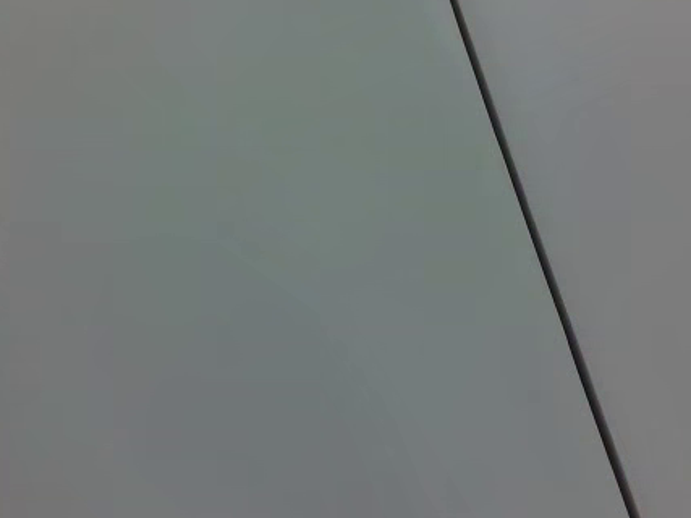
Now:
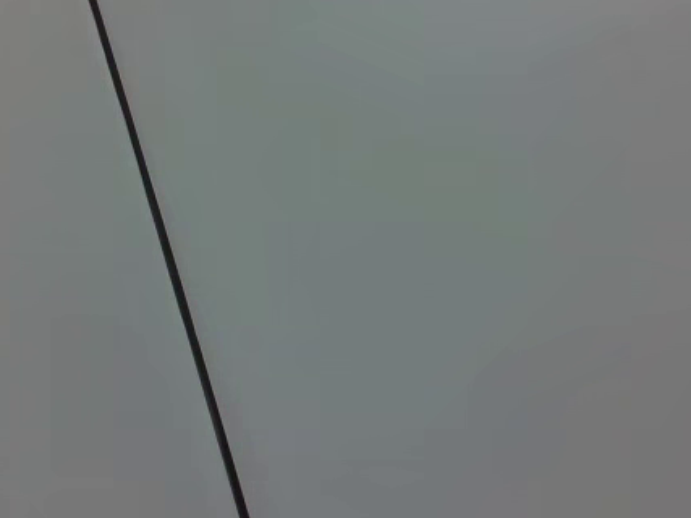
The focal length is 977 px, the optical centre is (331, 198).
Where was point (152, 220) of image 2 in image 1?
[471, 60]
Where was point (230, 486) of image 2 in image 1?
[550, 288]
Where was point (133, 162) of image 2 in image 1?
[452, 9]
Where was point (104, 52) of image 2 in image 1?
out of view
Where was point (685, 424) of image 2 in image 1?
out of view
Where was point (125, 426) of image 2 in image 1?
[457, 231]
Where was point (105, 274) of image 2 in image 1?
[433, 103]
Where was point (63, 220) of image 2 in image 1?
[395, 56]
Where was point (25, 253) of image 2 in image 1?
[363, 82]
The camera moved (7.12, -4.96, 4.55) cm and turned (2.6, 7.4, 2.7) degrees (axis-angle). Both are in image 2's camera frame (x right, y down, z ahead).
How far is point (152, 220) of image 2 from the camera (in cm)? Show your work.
Same point in image 1: (471, 60)
Lens distortion: small
Without the rotation = (471, 60) rotated by (-2.6, -7.4, -2.7) degrees = (338, 103)
Disparity in x = 338 - 152 = 186 px
Pixels from centre = 338 - 331 = 7 px
Depth = (focal length * move right - pixels from centre * move ahead) / disparity = (977 * 7.12 - 7 * 4.55) / 186 = (6956.24 - 31.85) / 186 = 6924.39 / 186 = 37.2 cm
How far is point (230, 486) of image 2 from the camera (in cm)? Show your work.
Same point in image 1: (550, 288)
Lens distortion: small
Without the rotation = (550, 288) rotated by (-2.6, -7.4, -2.7) degrees = (426, 323)
Disparity in x = 426 - 230 = 196 px
Pixels from centre = 426 - 331 = 95 px
Depth = (focal length * move right - pixels from centre * move ahead) / disparity = (977 * 7.12 - 95 * 4.55) / 196 = (6956.24 - 432.25) / 196 = 6523.99 / 196 = 33.3 cm
